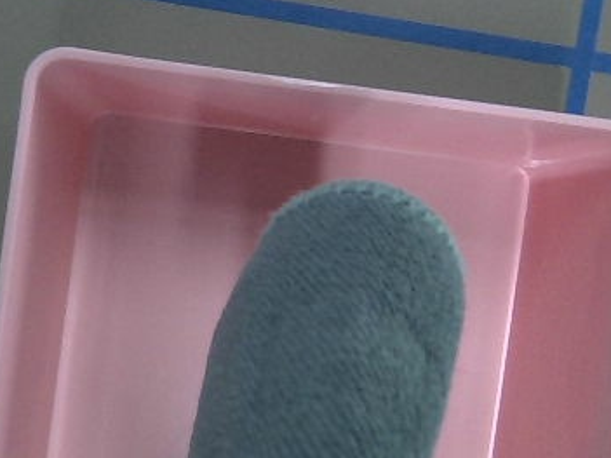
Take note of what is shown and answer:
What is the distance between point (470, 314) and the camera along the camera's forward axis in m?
0.426

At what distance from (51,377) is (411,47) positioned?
9.62 inches

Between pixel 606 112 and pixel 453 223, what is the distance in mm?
98

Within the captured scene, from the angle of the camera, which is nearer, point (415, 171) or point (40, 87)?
point (40, 87)

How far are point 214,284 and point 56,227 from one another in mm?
89

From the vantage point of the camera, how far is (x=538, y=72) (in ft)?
1.400

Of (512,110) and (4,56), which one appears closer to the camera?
(512,110)

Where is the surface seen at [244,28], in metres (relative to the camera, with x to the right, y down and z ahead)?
(-0.031, -0.101, 0.407)

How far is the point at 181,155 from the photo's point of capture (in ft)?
1.318

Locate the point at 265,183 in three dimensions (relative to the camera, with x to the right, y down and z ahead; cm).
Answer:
(-2.0, -2.3, 40.8)

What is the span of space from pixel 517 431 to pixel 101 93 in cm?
25.9

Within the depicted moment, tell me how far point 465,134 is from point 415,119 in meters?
0.034

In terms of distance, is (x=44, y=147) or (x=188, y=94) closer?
(x=44, y=147)

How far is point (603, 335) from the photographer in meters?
0.349

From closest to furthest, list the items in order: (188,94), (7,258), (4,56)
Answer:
(7,258) → (188,94) → (4,56)

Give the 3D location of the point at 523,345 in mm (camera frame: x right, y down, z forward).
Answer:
(108, 58, 415)

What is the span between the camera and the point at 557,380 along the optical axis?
0.379 meters

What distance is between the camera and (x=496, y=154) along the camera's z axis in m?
0.401

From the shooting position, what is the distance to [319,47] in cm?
41.2

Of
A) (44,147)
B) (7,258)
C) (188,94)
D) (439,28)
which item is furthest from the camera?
(439,28)

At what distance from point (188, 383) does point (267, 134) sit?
5.22 inches

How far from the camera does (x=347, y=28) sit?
413 mm

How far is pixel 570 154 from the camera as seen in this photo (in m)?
0.377
